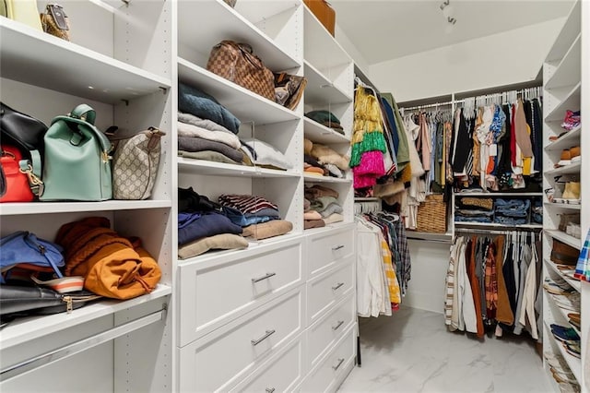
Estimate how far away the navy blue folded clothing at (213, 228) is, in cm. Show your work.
Edge pixels: (177, 240), (241, 228)
Physical size ≈ 22.6 cm
Size in pixels = √((241 − 177)² + (240 − 228)²) = 65 px
Focal length ≈ 290 px
Depth = focal length × physical size ÷ size in pixels = 290 × 22.6 ÷ 65 = 100.8 cm
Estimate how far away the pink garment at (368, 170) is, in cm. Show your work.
Edge pixels: (369, 151), (368, 188)
Physical size ≈ 25.2 cm
Size in pixels = √((369 − 368)² + (188 − 151)²) = 37 px
Depth = focal length × physical size ÷ size in pixels = 290 × 25.2 ÷ 37 = 197.5 cm
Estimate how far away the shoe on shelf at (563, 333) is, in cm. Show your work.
Edge pixels: (550, 330), (579, 336)
Physical size ≈ 17.5 cm
Size in pixels = √((579 − 550)² + (336 − 330)²) = 30 px
Depth = focal length × physical size ÷ size in pixels = 290 × 17.5 ÷ 30 = 169.2 cm
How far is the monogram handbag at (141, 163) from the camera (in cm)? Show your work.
Edge pixels: (149, 127), (136, 200)
Physical size ≈ 20.7 cm
Size in pixels = √((149 − 136)² + (200 − 127)²) = 74 px
Depth = focal length × physical size ÷ size in pixels = 290 × 20.7 ÷ 74 = 81.1 cm
